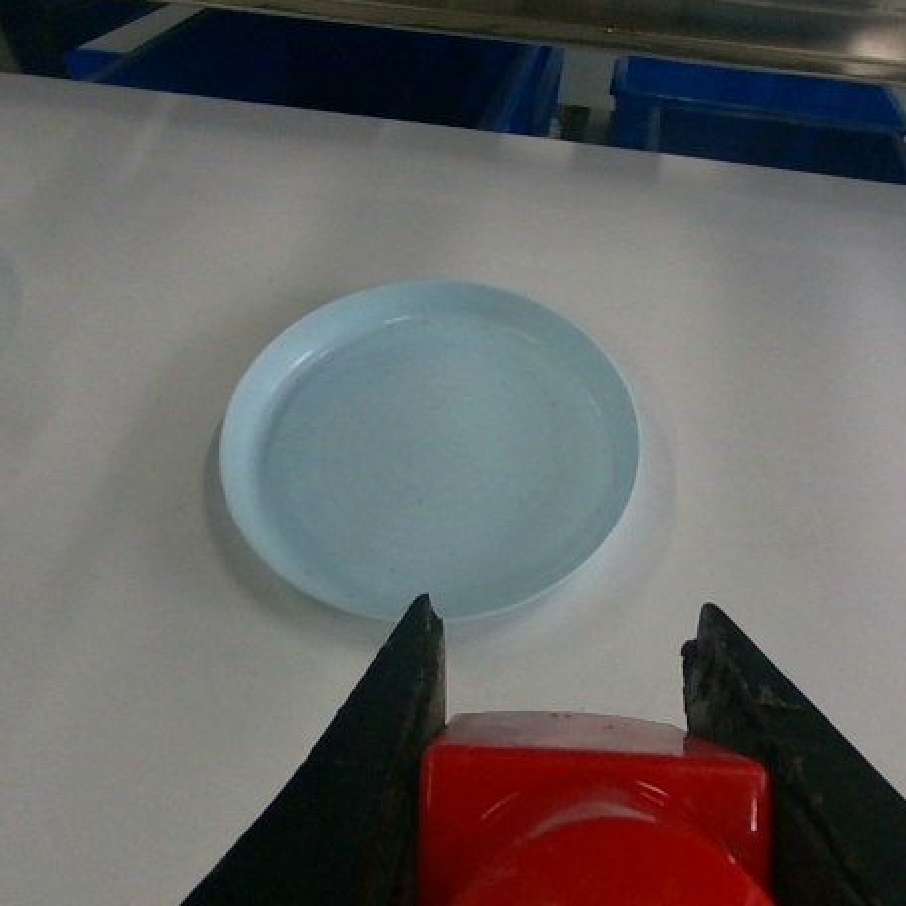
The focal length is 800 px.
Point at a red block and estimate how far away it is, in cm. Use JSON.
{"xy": [545, 807], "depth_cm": 7.3}
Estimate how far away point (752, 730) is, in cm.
7.8
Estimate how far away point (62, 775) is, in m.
0.28
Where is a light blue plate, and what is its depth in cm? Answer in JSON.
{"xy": [430, 438], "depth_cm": 36.9}
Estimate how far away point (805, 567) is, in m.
0.34
